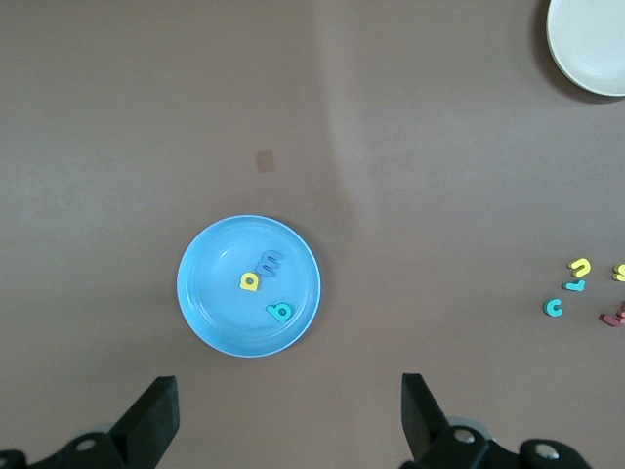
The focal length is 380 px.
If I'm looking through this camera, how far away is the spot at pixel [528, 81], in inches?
20.6 in

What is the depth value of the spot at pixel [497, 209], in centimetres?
53.5 cm

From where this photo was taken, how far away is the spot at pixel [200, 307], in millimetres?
535 mm

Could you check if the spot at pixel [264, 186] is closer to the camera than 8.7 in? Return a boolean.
False

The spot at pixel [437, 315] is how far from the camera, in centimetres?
54.6 cm

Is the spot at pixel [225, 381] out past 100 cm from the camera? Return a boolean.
False

